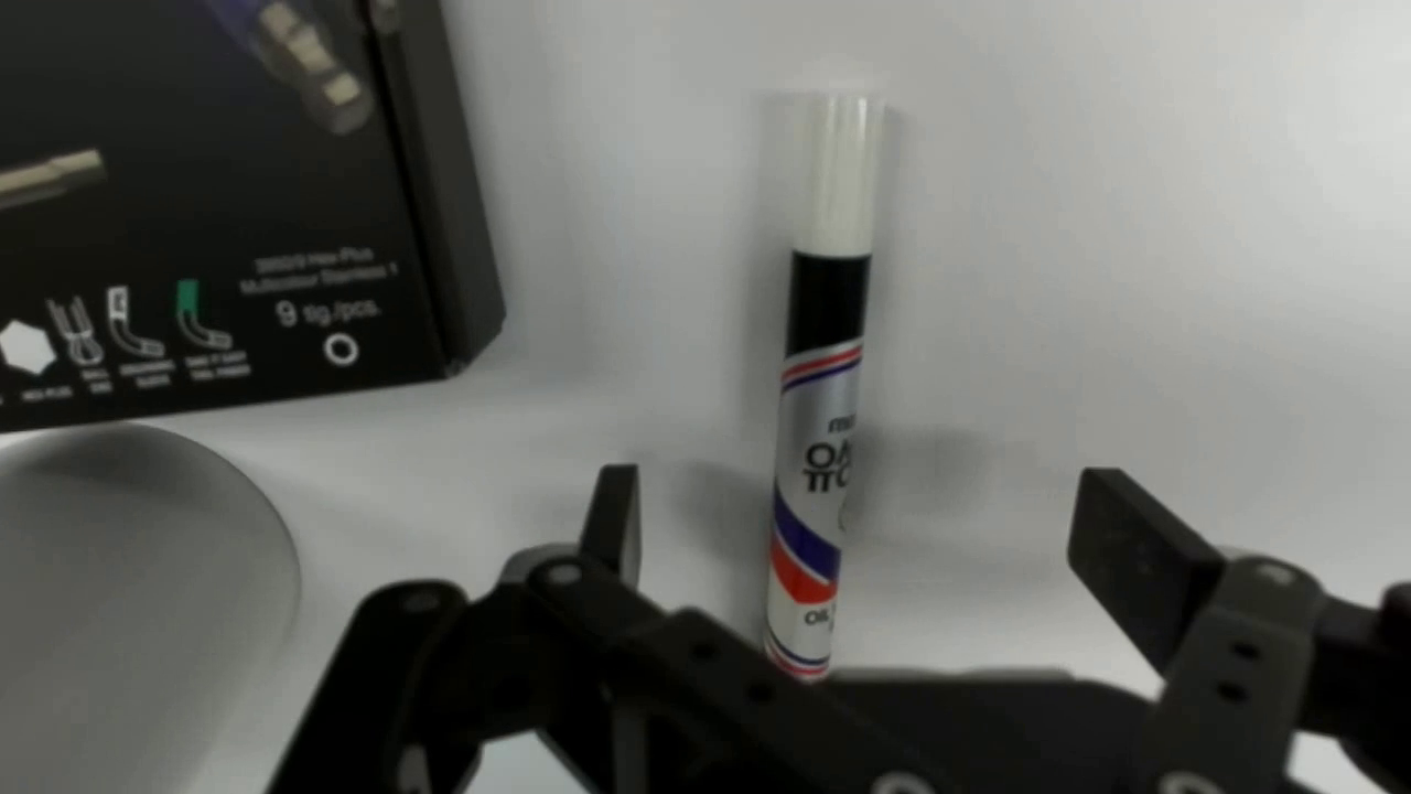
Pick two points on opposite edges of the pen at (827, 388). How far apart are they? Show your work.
Actual size ≈ 1.5 cm
Edges: (780, 385), (858, 391)
Size in the image = √((858 - 780)² + (391 - 385)²) = 78 px
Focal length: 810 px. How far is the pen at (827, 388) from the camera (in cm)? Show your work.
Distance from the camera = focal length × actual size / size in the image = 810 × 1.5 / 78 = 15.6 cm
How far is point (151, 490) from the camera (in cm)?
15.4
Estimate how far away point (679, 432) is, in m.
0.17
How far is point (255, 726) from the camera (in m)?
0.20
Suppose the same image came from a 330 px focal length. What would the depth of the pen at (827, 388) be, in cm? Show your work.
Distance from the camera = focal length × actual size / size in the image = 330 × 1.5 / 78 = 6.3 cm
